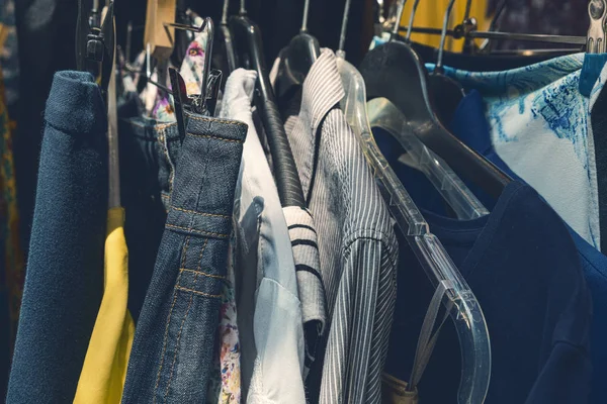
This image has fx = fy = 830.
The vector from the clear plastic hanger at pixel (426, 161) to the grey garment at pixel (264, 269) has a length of 23.9 cm.
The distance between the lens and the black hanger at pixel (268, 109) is 83.6 cm.
